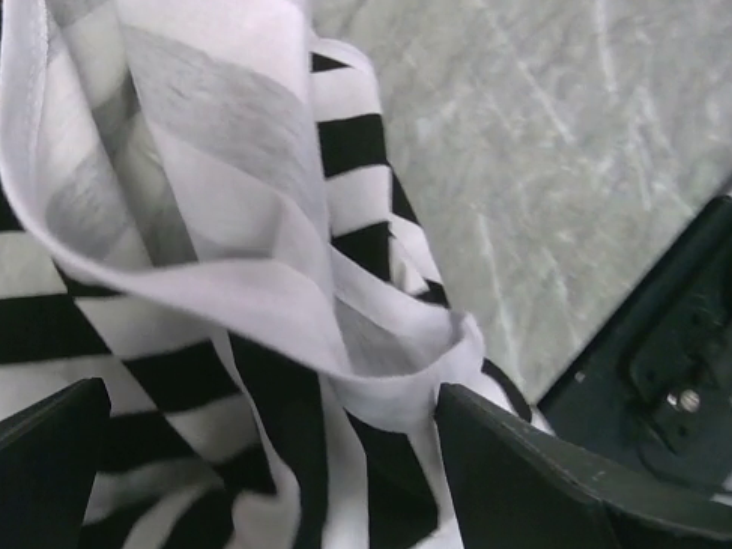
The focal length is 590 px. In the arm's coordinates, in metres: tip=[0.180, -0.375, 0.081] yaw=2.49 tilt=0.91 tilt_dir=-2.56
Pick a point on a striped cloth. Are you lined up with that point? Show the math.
Striped cloth: pixel (110, 169)
Where the gripper would land if it went straight down: (245, 383)
Gap right in the image ≈ -0.037 m
Gap up in the image ≈ 0.056 m
Image right, in the arm's axes = (cos(yaw), sin(yaw)) = (cos(2.49), sin(2.49)) = (-0.795, 0.606)
Image up, in the arm's axes = (-sin(yaw), cos(yaw)) = (-0.606, -0.795)
Move = gap right · image right + gap up · image up = -0.037 · (-0.795, 0.606) + 0.056 · (-0.606, -0.795) = (-0.005, -0.067) m
Target = tip + move = (0.180, -0.375) + (-0.005, -0.067) = (0.175, -0.442) m
Distance to move = √((-0.005)² + (-0.067)²) = 0.067 m
Lined up (within 0.02 m)? 0.067 ≥ 0.02, so no
